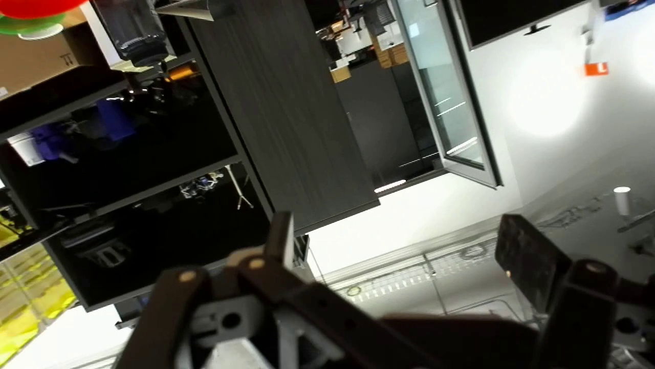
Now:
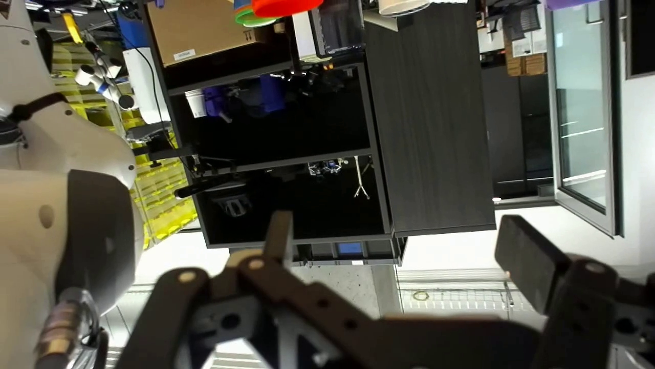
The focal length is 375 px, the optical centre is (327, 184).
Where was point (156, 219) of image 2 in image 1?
[42, 297]
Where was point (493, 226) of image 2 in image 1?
[378, 203]
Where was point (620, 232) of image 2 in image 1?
[500, 183]
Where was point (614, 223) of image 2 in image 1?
[493, 175]
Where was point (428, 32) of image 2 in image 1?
[263, 24]
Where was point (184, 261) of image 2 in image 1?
[90, 335]
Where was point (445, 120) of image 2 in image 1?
[305, 108]
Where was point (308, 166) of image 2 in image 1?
[181, 189]
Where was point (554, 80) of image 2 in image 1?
[415, 62]
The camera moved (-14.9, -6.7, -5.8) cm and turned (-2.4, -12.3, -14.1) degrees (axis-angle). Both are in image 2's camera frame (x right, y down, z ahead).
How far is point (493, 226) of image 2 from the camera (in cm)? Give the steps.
In image 1: (378, 203)
Lens distortion: small
With the camera's turn undone = (378, 203) rotated by (2.4, 12.3, 14.1) degrees = (458, 211)
Shift in x = 458 - 493 = -35 px
Pixels from centre = 458 - 327 = 131 px
Depth = (focal length · move right - pixels from centre · move ahead) / shift = (375 · (-14.9) - 131 · (-5.8)) / (-35) = (-5587.5 - (-759.8)) / (-35) = -4827.7 / (-35) = 137.9 cm
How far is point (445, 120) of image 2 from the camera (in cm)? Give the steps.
In image 1: (305, 108)
Lens distortion: small
With the camera's turn undone = (305, 108) rotated by (2.4, 12.3, 14.1) degrees = (407, 97)
Shift in x = 407 - 445 = -38 px
Pixels from centre = 407 - 327 = 80 px
Depth = (focal length · move right - pixels from centre · move ahead) / shift = (375 · (-14.9) - 80 · (-5.8)) / (-38) = (-5587.5 - (-464)) / (-38) = -5123.5 / (-38) = 134.8 cm
